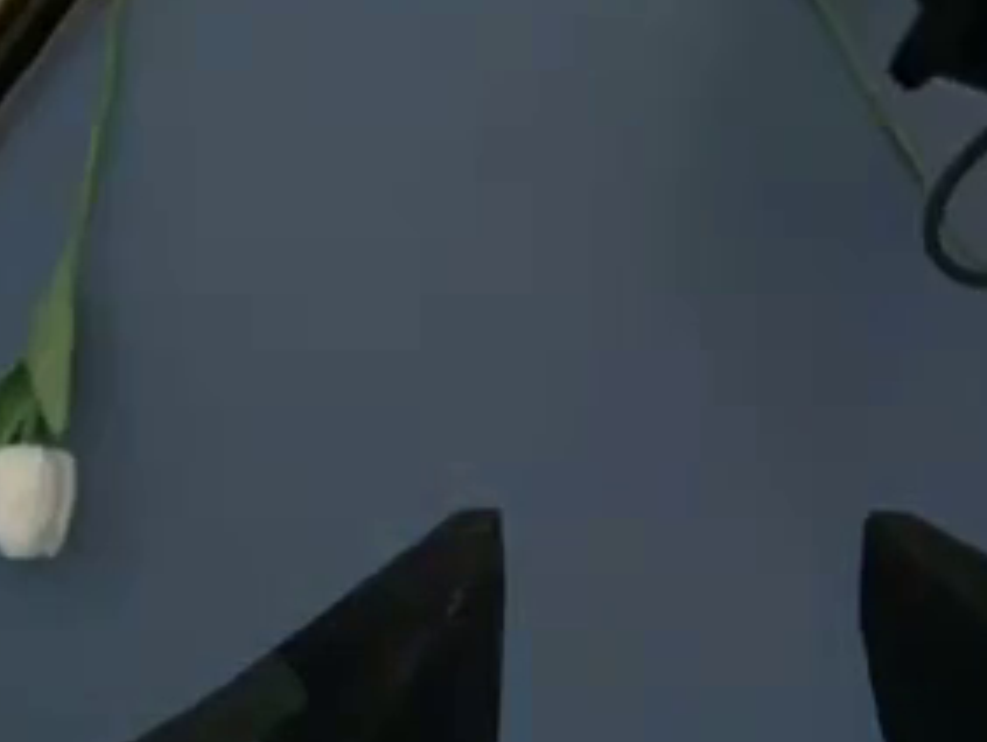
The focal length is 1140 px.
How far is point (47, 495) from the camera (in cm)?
41.2
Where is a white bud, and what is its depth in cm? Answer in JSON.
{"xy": [22, 474], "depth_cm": 40.9}
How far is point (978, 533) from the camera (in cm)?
49.3
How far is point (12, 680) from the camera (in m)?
0.404
